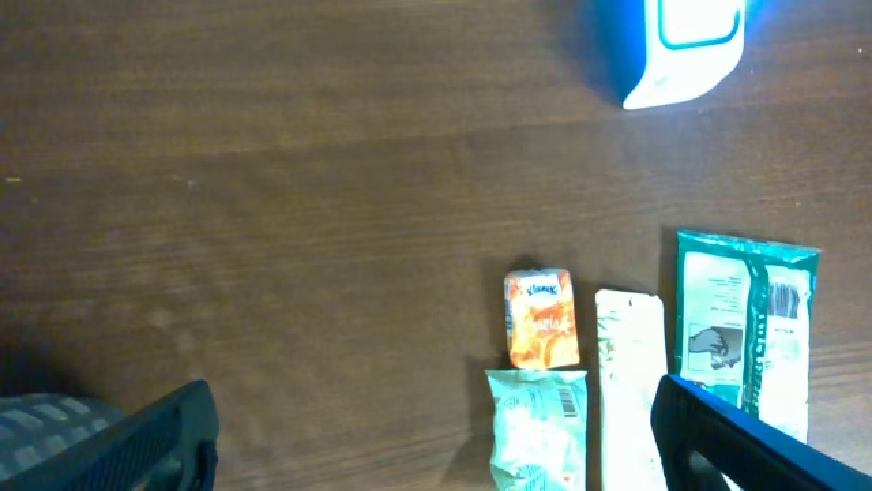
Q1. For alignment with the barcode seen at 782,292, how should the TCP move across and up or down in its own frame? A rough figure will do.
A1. Right 31 cm, down 14 cm

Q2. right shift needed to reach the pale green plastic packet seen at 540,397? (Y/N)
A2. Y

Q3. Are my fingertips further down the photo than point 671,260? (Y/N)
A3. Y

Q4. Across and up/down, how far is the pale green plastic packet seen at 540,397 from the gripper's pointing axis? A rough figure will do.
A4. Right 8 cm, down 19 cm

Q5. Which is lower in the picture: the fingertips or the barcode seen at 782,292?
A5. The fingertips

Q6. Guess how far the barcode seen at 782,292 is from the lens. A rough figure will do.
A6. 39 cm

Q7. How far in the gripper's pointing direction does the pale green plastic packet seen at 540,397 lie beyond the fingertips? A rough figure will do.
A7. 19 cm

